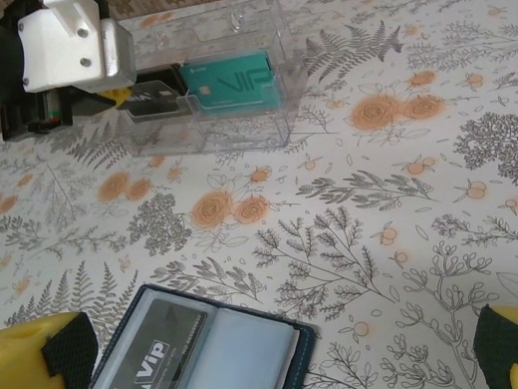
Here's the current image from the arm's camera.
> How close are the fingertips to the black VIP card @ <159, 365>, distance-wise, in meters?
0.212
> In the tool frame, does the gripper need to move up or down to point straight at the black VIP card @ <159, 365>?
down
